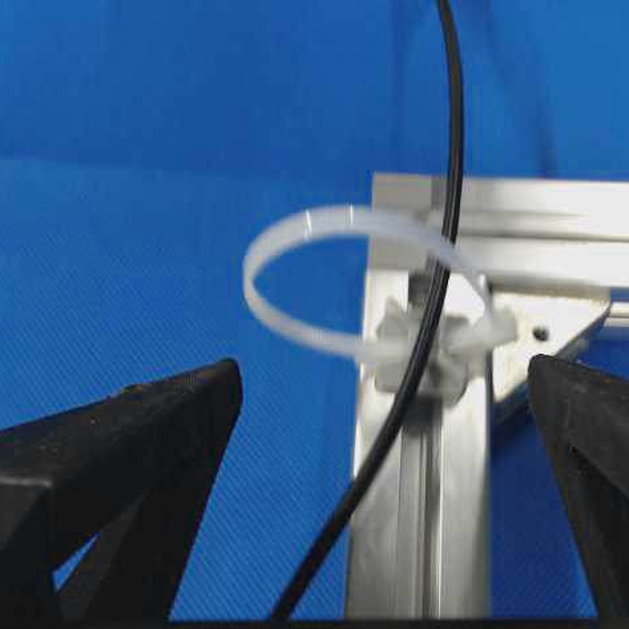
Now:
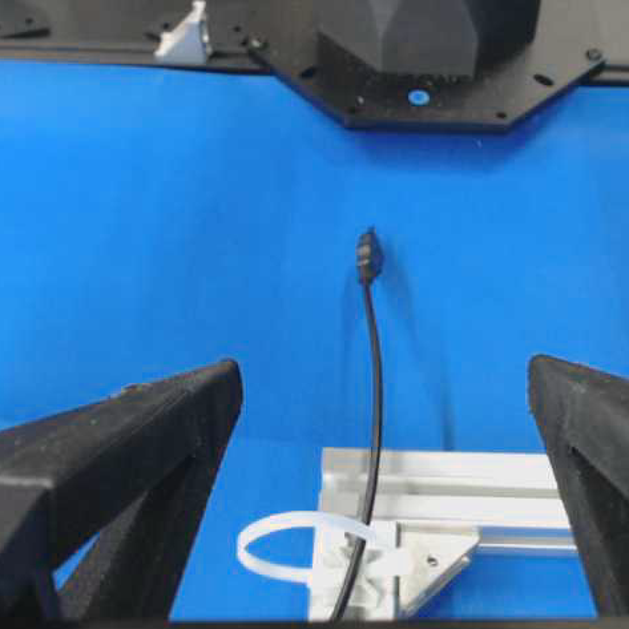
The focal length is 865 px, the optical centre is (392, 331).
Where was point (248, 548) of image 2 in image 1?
[265, 326]
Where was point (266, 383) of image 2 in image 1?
[289, 114]
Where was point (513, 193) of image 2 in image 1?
out of view
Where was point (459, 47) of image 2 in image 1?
out of view
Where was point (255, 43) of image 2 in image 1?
out of view
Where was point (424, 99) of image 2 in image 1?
out of view
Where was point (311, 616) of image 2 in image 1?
[361, 407]
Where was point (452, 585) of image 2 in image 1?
hidden
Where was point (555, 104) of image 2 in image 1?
out of view
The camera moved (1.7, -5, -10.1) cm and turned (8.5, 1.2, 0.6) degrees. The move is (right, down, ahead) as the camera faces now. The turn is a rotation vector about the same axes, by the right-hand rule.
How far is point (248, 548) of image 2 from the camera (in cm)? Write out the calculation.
Match in image 1: (265, 326)
Lens distortion: small
Corrected for the turn = (265, 326) rotated by (-8.5, -1.2, -0.6) degrees = (246, 457)
Parallax in y = 457 - 548 = -91 px
Pixels from centre = 457 - 331 = 126 px
Depth = (focal length * move down - pixels from centre * move ahead) / parallax = (865 * (-5) - 126 * (-10.1)) / (-91) = (-4325 - (-1272.6)) / (-91) = -3052.4 / (-91) = 33.5 cm
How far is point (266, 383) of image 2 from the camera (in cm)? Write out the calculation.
Match in image 1: (289, 114)
Lens distortion: small
Corrected for the turn = (289, 114) rotated by (-8.5, -1.2, -0.6) degrees = (272, 247)
Parallax in y = 247 - 383 = -136 px
Pixels from centre = 247 - 331 = -84 px
Depth = (focal length * move down - pixels from centre * move ahead) / parallax = (865 * (-5) - (-84) * (-10.1)) / (-136) = (-4325 - 848.4) / (-136) = -5173.4 / (-136) = 38.0 cm
